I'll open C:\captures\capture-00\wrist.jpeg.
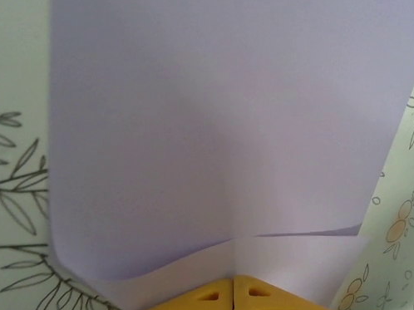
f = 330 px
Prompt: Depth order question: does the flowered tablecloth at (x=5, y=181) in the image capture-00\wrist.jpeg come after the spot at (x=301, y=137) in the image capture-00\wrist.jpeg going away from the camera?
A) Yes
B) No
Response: B)

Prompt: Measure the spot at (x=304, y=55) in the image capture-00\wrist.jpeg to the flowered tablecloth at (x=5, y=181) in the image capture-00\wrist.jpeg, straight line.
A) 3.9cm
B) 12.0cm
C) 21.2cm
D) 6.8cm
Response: D)

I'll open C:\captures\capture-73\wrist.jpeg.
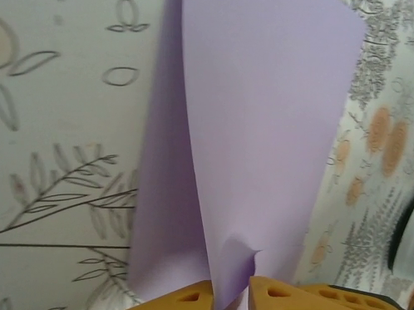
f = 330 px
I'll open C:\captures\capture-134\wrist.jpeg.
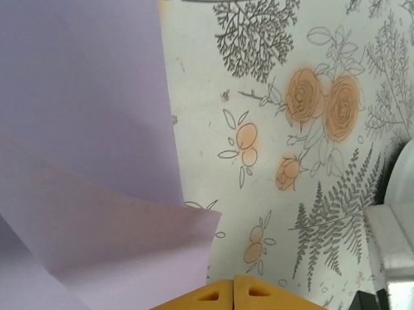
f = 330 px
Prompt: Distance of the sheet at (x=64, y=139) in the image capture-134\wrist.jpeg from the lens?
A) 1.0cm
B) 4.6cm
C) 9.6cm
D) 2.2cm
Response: C)

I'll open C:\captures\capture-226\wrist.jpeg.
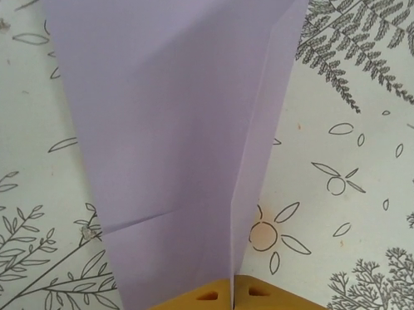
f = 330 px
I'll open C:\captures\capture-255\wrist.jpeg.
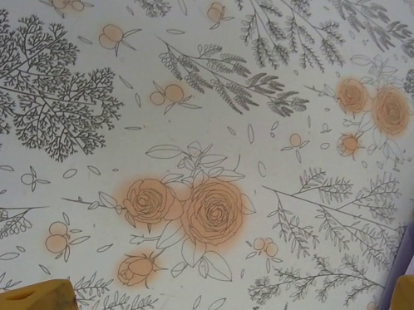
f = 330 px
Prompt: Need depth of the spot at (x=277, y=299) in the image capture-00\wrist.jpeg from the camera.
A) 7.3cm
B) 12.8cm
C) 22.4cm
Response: A)

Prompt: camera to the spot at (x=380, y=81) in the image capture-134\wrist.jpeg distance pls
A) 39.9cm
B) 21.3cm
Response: B)

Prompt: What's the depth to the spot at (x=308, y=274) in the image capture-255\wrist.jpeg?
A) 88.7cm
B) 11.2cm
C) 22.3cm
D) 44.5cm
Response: C)

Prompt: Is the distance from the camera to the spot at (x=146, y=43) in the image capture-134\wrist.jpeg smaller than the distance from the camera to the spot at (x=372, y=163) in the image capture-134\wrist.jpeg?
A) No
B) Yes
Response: B)

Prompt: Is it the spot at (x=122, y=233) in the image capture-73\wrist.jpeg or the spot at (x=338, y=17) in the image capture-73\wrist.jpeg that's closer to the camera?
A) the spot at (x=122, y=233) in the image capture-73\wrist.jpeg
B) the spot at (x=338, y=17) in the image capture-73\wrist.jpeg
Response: A)

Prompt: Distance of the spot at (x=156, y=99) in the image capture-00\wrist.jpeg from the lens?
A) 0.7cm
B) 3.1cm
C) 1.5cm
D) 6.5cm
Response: D)

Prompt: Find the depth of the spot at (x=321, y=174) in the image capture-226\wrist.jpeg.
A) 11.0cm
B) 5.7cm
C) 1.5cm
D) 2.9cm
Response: A)

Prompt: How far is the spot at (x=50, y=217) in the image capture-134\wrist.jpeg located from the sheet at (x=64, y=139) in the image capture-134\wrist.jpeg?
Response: 2.3cm.

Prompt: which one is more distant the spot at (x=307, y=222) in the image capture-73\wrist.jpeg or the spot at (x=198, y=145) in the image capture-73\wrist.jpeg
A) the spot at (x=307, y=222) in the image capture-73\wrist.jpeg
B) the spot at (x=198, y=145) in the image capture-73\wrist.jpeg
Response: A)

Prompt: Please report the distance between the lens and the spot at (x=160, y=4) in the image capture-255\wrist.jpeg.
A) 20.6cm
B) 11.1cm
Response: A)

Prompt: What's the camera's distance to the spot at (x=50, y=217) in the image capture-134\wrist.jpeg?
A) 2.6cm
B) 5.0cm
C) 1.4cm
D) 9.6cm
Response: D)

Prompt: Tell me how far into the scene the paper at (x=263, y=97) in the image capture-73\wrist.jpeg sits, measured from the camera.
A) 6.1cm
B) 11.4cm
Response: B)

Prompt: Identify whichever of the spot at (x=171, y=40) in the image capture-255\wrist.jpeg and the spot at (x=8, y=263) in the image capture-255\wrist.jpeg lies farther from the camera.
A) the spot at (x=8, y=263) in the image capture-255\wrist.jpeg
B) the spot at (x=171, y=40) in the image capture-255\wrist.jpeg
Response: B)

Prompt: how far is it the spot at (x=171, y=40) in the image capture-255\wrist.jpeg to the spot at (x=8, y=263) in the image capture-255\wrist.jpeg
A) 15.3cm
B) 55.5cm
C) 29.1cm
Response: A)

